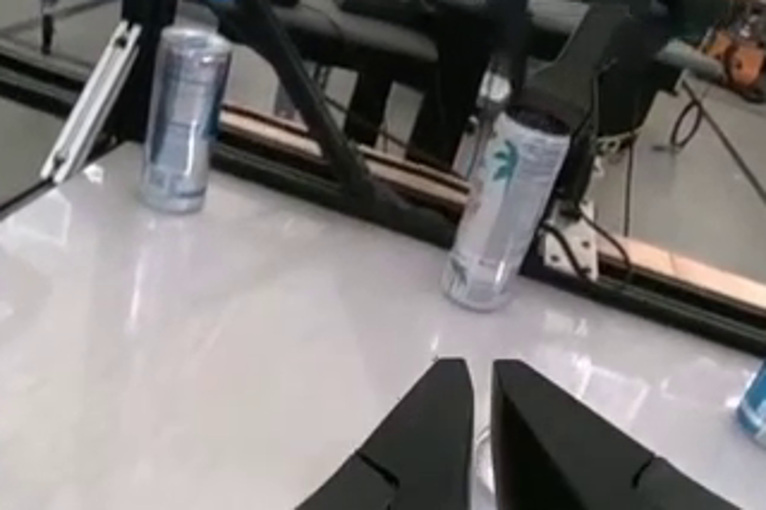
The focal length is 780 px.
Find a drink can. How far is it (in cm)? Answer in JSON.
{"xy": [525, 152], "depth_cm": 56.4}
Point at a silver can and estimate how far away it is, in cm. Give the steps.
Pixel: (195, 51)
Edges: (170, 212), (198, 28)
Apparent size = √((198 − 170)² + (212 − 28)²) = 186 px
True size ≈ 14.5 cm
Depth = focal length × true size ÷ apparent size = 780 × 14.5 ÷ 186 = 60.8 cm
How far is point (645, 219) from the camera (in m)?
3.352
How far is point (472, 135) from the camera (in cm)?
113.3
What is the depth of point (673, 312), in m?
0.702
